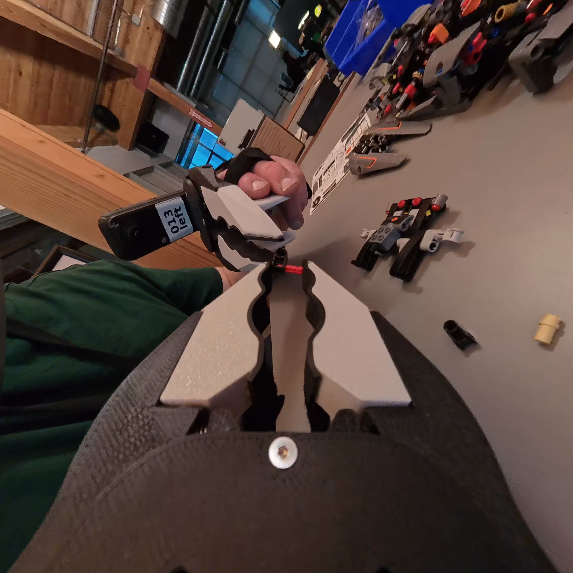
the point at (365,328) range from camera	86 mm
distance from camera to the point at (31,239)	3182 mm
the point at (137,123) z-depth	4478 mm
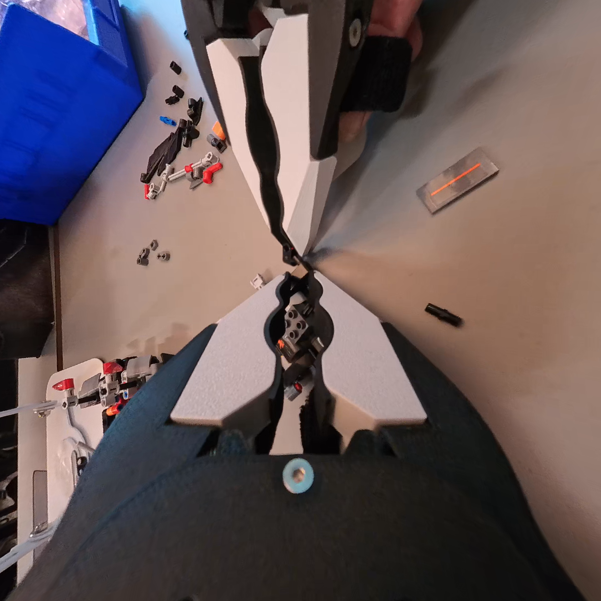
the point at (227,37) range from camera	106 mm
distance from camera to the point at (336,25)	72 mm
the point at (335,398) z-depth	68 mm
